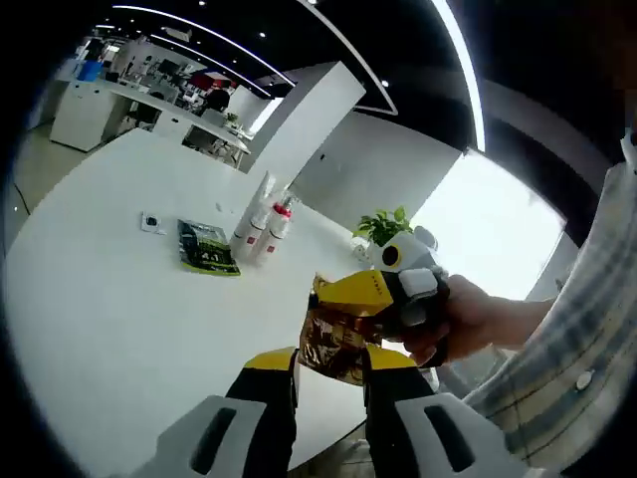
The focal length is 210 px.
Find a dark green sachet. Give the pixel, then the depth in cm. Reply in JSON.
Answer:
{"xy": [207, 248], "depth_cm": 34.9}

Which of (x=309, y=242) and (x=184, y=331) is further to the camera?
(x=309, y=242)

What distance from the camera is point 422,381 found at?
6.8cm

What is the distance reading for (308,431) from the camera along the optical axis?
18.9 centimetres

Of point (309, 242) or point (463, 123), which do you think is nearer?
point (309, 242)

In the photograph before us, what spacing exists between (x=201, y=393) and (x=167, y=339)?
72mm

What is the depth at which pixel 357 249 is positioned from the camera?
3.779ft

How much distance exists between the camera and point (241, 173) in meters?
1.001

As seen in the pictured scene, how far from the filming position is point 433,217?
2369 millimetres

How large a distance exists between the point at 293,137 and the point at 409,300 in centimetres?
286.1

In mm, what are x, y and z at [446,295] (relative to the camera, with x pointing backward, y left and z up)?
(-178, -115, -41)

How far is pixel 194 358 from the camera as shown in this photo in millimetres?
180

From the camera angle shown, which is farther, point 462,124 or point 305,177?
point 305,177

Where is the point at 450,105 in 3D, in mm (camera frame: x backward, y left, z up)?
(-1822, -1546, 1856)

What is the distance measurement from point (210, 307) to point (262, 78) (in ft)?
20.442

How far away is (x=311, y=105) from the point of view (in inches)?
89.24

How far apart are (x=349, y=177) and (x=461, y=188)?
1671 millimetres

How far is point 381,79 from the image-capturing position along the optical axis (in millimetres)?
2114
